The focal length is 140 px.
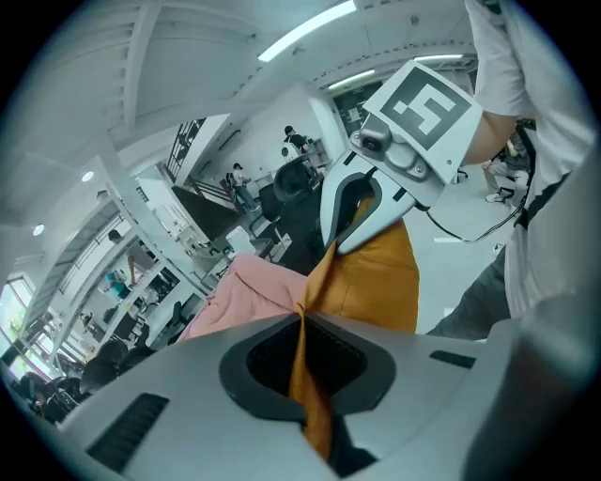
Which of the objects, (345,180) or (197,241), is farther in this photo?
(197,241)

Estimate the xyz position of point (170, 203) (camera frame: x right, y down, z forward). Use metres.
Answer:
(-3.721, -1.065, 3.125)

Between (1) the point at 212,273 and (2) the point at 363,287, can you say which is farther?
(1) the point at 212,273

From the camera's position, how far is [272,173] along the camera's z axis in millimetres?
4336

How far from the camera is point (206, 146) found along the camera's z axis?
129.16 inches

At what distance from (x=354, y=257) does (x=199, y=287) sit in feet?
6.782

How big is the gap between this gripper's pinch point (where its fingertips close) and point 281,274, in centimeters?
65.2

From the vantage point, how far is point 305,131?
3235mm

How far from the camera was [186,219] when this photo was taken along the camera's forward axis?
3311mm

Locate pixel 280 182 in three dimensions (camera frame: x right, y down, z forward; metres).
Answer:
(-0.107, -0.288, 0.671)

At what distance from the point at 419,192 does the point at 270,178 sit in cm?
494.2

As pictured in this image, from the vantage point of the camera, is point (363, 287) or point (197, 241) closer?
point (363, 287)

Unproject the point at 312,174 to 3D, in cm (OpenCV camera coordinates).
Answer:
(5.3, -34.2, 69.1)

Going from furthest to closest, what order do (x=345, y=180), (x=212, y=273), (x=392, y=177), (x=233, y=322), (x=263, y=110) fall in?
(x=263, y=110) > (x=212, y=273) > (x=233, y=322) > (x=345, y=180) > (x=392, y=177)

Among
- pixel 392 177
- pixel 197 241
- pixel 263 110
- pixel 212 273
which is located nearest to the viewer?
pixel 392 177

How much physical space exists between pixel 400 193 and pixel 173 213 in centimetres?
516.7

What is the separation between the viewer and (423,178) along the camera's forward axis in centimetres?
10.7

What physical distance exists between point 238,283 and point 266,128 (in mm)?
4539

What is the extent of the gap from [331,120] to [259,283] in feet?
16.333

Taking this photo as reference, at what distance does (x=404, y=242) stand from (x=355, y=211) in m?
0.073

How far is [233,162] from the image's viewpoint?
177.07 inches

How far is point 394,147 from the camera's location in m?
0.114

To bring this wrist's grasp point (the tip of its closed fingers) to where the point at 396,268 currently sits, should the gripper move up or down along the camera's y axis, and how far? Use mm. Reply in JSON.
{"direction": "up", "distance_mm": 25}

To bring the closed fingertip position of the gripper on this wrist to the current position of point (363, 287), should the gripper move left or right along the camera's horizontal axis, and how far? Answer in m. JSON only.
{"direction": "right", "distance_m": 0.054}

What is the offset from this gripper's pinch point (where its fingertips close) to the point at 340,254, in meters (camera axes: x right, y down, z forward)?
(0.034, -0.039, 0.044)

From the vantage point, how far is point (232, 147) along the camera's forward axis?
4.106m

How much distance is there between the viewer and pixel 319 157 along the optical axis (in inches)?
139.14
